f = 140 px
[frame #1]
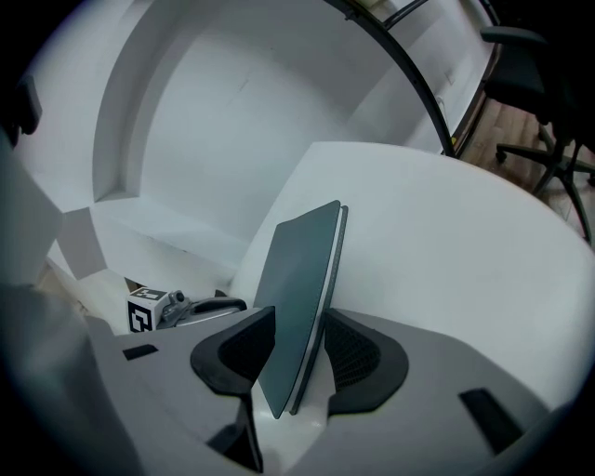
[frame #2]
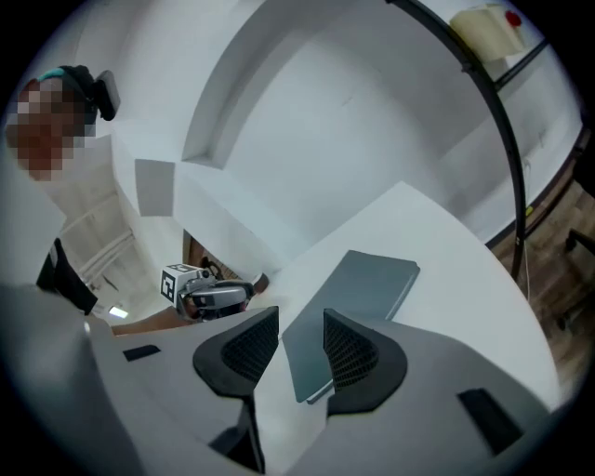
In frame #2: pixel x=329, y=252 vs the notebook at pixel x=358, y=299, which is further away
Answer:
Pixel x=329, y=252
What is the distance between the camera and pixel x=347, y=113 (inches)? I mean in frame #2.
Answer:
Approx. 15.0 inches
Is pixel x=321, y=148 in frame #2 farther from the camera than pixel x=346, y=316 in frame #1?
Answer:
Yes
